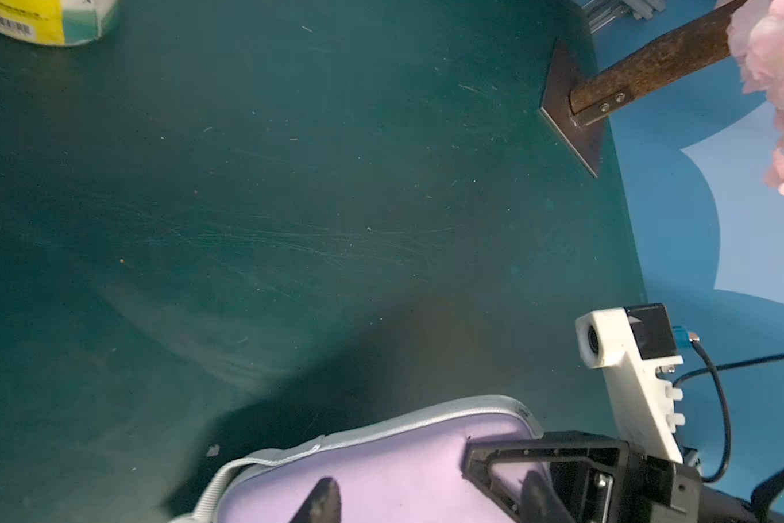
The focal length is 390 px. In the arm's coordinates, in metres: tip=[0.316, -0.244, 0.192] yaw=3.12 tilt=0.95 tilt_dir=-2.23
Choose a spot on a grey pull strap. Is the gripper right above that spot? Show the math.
Grey pull strap: pixel (197, 510)
Going straight down, the gripper lands at: (239, 408)
Error right in the image ≈ -0.016 m
Error up in the image ≈ -0.046 m
Image right, in the arm's axes = (cos(yaw), sin(yaw)) = (cos(3.12), sin(3.12)) = (-1.000, 0.022)
Image up, in the arm's axes = (-sin(yaw), cos(yaw)) = (-0.022, -1.000)
Move = error right × image right + error up × image up = -0.016 × (-1.000, 0.022) + (-0.046) × (-0.022, -1.000) = (0.017, 0.046) m
Target = tip + move = (0.316, -0.244) + (0.017, 0.046) = (0.333, -0.198) m
Length of the move = √(0.017² + 0.046²) = 0.049 m
Lined up (within 0.02 m)? 0.049 ≥ 0.02, so no
